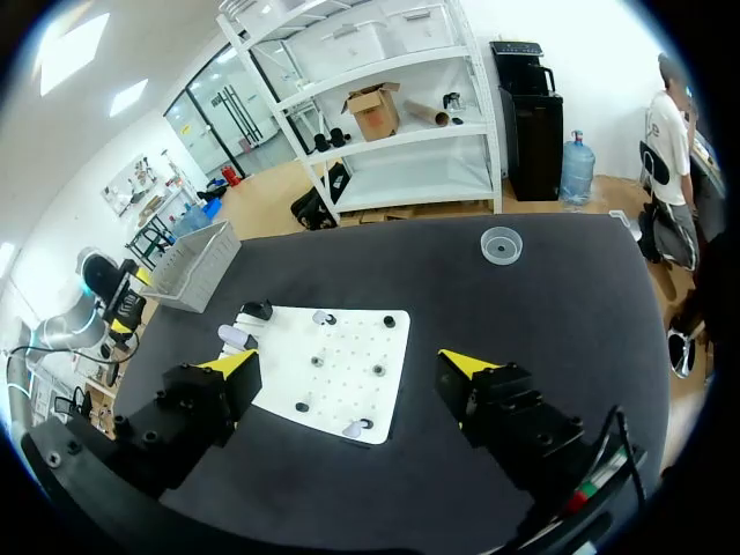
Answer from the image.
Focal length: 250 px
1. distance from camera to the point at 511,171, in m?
1.34
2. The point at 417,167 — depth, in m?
1.68
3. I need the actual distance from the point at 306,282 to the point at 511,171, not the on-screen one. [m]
1.64
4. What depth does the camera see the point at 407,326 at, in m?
0.28
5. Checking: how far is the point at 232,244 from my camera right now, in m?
0.57
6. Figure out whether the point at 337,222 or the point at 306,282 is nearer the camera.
point at 306,282
